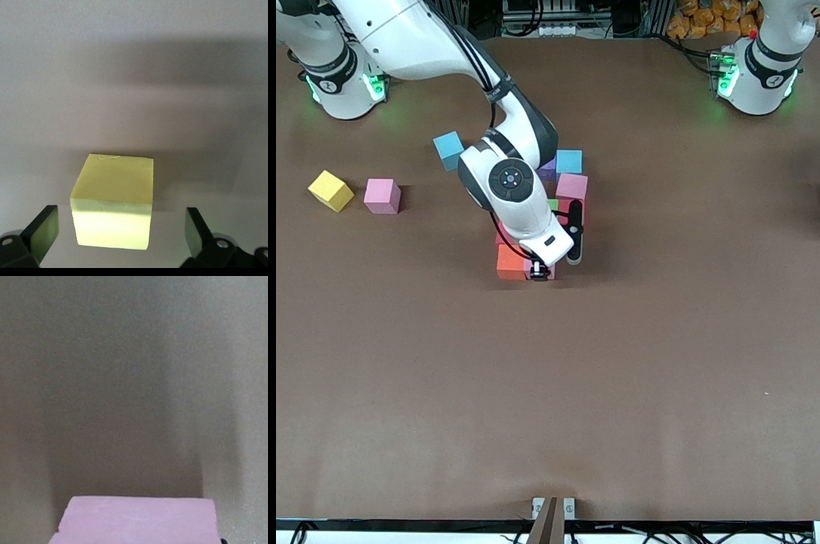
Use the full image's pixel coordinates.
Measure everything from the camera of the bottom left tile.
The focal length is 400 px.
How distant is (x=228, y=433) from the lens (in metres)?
0.192

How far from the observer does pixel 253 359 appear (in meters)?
0.191

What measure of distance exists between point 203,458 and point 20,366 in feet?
0.331

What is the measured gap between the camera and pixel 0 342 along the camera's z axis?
0.668 feet

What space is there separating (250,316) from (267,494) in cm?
8.7

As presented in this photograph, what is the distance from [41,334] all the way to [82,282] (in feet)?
0.106

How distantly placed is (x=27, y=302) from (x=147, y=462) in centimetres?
9.9

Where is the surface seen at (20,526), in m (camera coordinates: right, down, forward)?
(-0.056, 0.058, 0.203)

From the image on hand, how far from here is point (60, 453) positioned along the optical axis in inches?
7.90

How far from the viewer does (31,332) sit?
20.2 centimetres

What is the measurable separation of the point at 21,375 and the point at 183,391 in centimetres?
8.0

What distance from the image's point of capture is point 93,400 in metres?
0.199

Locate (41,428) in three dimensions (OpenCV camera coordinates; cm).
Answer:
(-4.5, 0.9, 20.2)

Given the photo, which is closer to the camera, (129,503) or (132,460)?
(129,503)

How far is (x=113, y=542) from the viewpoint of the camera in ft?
0.438

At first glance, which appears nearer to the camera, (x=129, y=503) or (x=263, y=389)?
(x=129, y=503)

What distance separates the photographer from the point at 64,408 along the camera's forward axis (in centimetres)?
20.0

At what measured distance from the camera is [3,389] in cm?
20.4

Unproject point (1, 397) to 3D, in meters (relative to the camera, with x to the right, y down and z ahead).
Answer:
(-0.065, -0.006, 0.204)

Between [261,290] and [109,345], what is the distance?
79 mm
